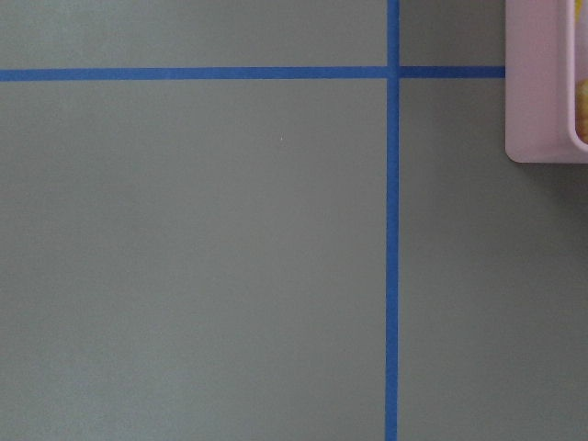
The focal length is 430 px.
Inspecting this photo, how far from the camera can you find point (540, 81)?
0.931 ft

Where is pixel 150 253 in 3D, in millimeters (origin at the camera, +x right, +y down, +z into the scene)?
(-121, 25, 359)

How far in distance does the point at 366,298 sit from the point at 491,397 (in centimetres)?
13.0

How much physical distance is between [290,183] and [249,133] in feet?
0.177

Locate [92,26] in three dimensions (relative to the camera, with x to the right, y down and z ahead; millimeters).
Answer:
(-171, -167, 361)

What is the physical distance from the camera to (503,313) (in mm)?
350

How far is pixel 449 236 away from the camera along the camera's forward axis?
1.153 feet

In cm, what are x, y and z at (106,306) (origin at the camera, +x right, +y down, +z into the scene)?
(-15.9, 7.0, 36.0)

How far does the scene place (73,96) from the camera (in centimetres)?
36.2

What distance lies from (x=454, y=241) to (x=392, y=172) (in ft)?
0.249

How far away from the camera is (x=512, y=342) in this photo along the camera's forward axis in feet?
1.147

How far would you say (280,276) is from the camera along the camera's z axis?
0.356 m

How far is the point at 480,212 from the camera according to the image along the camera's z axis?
35.1 centimetres

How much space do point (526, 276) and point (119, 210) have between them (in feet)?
1.121

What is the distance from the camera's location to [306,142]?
35.5cm

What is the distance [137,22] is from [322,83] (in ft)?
0.539

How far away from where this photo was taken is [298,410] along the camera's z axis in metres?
0.354

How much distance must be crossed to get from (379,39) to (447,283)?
0.209m
